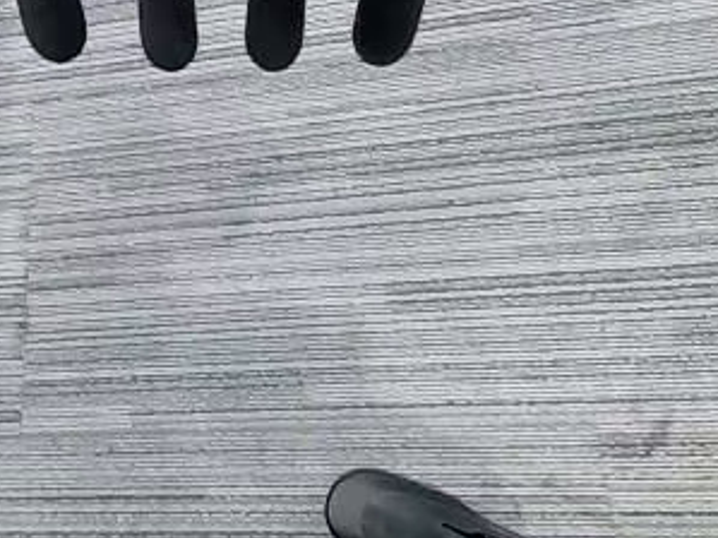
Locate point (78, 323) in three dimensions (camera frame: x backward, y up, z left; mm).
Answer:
(-629, -48, 241)

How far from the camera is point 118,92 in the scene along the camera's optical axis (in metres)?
0.667

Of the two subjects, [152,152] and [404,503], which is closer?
[404,503]

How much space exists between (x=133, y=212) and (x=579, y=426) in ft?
1.268

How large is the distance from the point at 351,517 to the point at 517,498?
0.138m

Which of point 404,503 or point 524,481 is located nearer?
point 404,503

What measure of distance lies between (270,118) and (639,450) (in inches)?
14.65

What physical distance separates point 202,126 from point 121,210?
0.343 ft

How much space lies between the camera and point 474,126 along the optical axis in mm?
635

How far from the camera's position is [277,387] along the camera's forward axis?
0.610 m

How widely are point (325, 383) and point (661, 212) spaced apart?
28.1 cm

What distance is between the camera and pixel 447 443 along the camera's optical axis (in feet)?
1.962

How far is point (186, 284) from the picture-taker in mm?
628

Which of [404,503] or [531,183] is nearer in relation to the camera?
[404,503]

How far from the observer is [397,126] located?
639 millimetres

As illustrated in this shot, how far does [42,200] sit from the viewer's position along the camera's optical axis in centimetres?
65.4

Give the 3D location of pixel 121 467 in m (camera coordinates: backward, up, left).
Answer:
(-0.608, -0.161, 0.192)

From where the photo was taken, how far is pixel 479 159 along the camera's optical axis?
63.0 cm

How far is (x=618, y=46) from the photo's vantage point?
63.9 cm

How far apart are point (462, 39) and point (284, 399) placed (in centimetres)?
33.2

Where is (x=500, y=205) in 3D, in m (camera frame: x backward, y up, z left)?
(-0.623, 0.051, -0.108)
